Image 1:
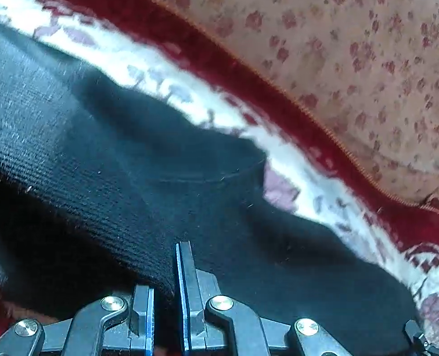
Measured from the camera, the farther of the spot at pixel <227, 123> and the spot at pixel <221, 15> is the spot at pixel <221, 15>.
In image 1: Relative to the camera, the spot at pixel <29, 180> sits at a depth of 8 centimetres.
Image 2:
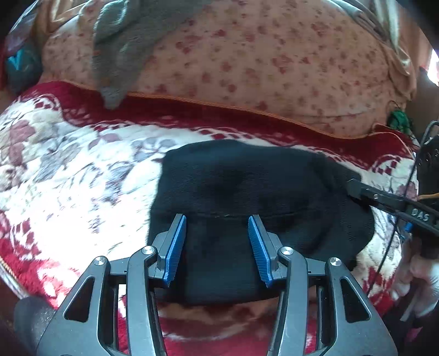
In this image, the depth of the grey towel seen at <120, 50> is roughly 28 centimetres.
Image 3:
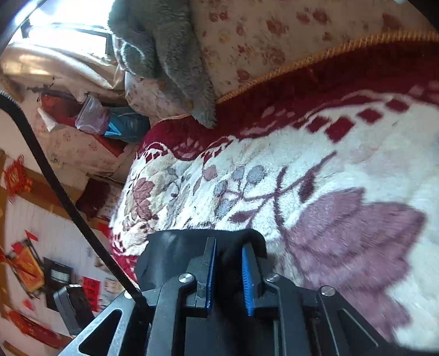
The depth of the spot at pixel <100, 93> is 72 centimetres.
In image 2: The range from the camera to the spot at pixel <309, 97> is 39 centimetres.
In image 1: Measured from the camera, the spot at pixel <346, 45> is 42 centimetres away.
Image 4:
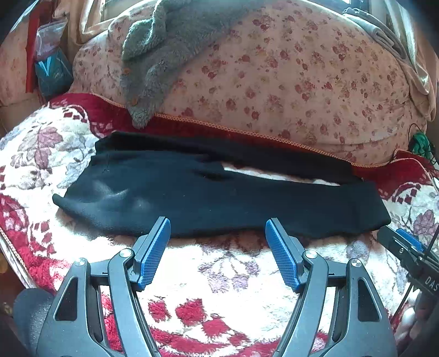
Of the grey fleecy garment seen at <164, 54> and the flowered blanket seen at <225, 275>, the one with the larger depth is the grey fleecy garment.
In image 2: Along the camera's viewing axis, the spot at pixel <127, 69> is 31 centimetres out.
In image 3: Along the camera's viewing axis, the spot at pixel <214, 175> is 29 centimetres out.
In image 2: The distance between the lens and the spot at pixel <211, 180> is 14 centimetres.
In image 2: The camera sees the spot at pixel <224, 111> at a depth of 39 centimetres.
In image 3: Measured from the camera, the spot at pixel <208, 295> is 7 centimetres away.
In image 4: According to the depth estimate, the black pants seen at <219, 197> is 23 centimetres from the camera.
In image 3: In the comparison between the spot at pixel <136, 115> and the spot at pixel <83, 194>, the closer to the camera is the spot at pixel <136, 115>.
